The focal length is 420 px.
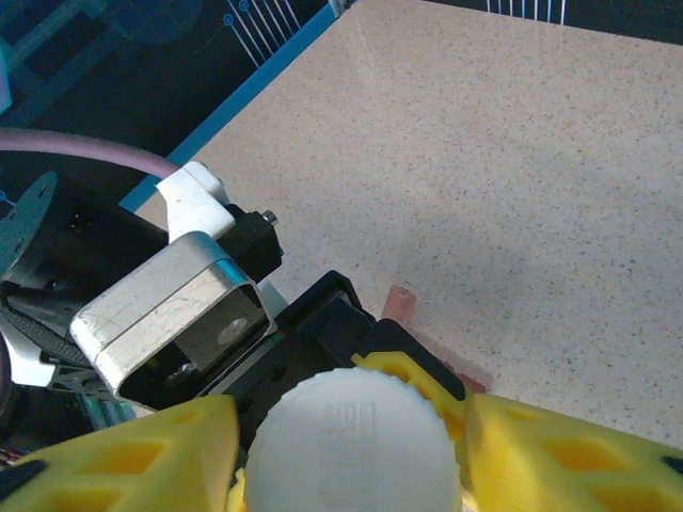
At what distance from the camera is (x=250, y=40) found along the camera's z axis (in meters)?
0.73

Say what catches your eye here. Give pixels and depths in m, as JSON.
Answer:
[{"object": "reddish-brown container strip", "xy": [406, 304], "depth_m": 0.411}]

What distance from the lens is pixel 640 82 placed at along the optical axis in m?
0.44

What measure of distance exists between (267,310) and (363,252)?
1.127 feet

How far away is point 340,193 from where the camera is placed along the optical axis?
1.720 feet

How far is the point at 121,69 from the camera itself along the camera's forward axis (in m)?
0.63

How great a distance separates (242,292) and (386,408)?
0.05 m

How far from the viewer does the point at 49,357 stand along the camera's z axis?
0.22 m

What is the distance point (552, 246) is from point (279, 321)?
0.32 metres

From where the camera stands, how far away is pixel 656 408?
0.30m

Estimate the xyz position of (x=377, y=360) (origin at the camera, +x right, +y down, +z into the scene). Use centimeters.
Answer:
(1.2, 3.5, 14.8)

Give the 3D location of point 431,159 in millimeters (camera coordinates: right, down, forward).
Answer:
(105, -120, 496)

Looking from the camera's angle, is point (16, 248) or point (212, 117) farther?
point (212, 117)

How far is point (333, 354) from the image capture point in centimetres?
15.2

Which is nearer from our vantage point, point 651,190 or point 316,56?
point 651,190

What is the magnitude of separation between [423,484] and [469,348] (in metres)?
0.32

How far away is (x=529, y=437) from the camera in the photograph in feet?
0.23

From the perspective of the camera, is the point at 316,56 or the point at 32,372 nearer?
the point at 32,372
